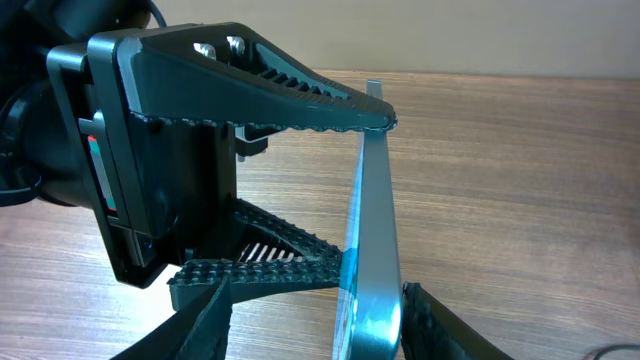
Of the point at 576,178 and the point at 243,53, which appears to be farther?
the point at 576,178

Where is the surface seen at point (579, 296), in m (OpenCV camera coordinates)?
(0.307, 0.137, 0.375)

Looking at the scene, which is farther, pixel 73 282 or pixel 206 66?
pixel 73 282

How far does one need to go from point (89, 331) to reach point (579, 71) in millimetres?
810

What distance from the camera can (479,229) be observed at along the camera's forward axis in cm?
42.4

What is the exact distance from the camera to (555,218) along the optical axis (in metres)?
0.421

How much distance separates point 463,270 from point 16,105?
431mm

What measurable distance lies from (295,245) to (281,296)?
0.272 metres

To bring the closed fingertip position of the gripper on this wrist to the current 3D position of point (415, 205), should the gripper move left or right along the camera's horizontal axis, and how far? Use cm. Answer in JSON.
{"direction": "right", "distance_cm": 13.7}

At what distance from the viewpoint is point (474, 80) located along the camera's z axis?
54.5cm

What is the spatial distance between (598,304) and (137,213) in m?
0.481

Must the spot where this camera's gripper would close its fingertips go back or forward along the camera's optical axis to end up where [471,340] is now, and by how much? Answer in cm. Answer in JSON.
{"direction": "back", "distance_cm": 3.3}

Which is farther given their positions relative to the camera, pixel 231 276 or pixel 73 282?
pixel 73 282

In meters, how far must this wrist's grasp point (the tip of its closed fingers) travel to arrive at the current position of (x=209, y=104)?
0.066

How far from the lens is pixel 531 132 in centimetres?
48.7

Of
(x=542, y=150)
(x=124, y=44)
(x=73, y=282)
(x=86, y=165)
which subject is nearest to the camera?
(x=124, y=44)

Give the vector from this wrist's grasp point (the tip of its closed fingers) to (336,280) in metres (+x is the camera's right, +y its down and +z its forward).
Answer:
(0.009, 0.009, 0.044)

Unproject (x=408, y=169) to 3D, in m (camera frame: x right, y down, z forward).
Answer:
(0.135, -0.014, 0.476)

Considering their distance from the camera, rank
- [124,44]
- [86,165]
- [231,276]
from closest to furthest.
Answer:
[124,44], [86,165], [231,276]

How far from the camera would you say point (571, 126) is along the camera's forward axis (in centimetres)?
48.6

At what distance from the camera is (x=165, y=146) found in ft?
0.392

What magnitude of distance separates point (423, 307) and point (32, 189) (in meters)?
0.158

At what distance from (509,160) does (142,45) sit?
0.502 metres

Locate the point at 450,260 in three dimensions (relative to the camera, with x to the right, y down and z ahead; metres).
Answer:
(0.169, 0.103, 0.408)

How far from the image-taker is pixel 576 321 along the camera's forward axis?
14.28 inches

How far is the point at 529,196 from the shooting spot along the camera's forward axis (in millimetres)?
439

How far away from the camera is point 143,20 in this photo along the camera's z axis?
0.182 metres
